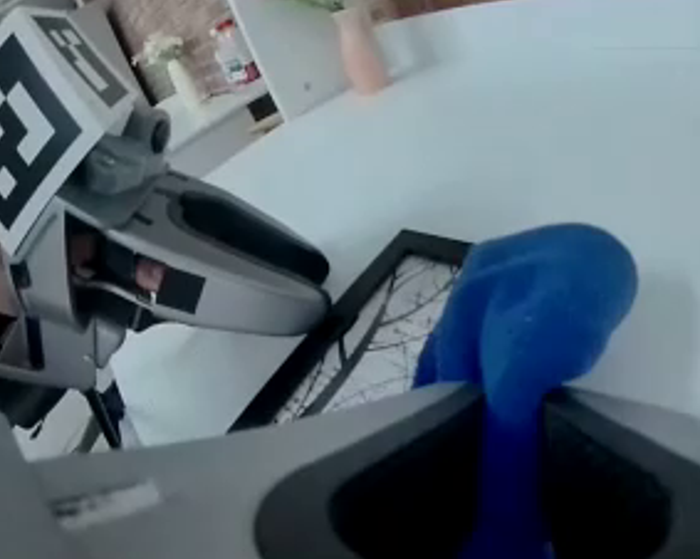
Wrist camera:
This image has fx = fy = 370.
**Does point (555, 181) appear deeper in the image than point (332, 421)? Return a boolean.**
true

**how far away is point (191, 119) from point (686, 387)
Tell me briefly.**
About 56.5 inches apart.

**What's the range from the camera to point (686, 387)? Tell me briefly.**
4.1 inches.

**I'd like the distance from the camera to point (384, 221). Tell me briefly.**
10.8 inches.

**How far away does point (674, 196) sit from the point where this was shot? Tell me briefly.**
Maybe 6.1 inches.

